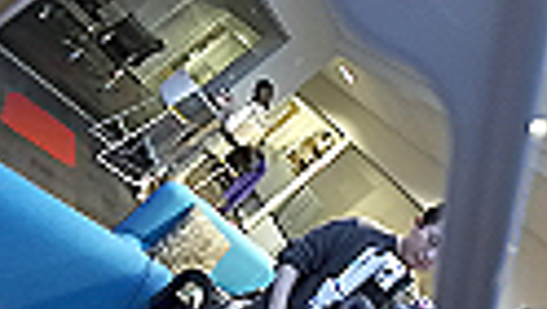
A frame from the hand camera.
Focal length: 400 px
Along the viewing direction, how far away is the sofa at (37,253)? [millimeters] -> 1039 millimeters from the camera.
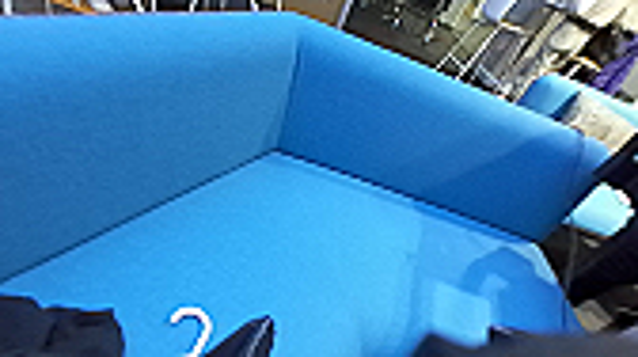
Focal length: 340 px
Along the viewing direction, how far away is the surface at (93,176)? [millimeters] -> 536 millimeters from the camera.
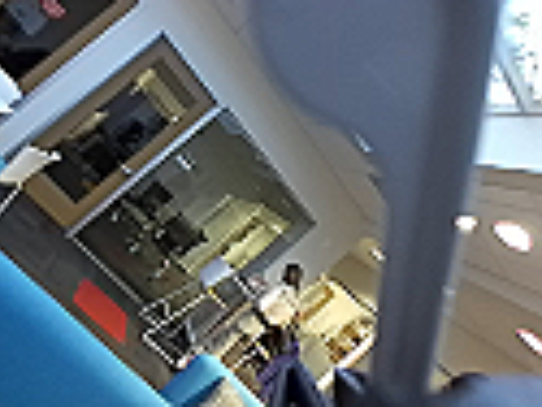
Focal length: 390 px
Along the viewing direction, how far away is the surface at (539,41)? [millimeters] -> 2482 millimeters from the camera.
